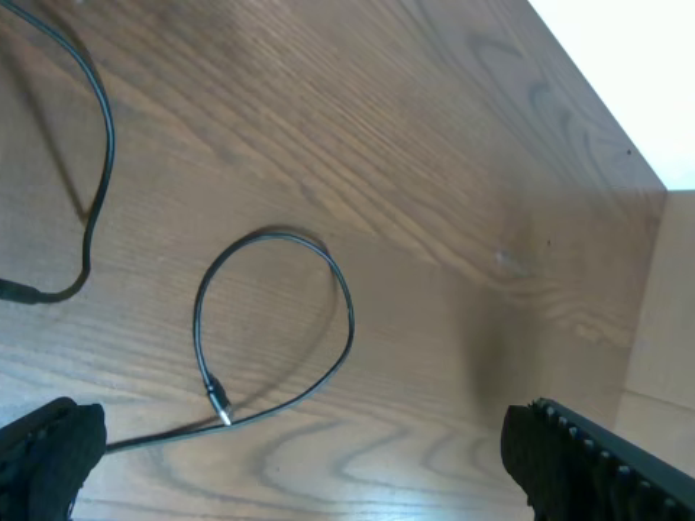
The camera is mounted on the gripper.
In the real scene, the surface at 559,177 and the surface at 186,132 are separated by 21.7 in, point to point.
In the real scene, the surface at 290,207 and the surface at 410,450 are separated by 12.4 in, point to point.
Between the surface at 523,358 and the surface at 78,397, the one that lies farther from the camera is the surface at 523,358.
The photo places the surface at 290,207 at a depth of 15.2 in.
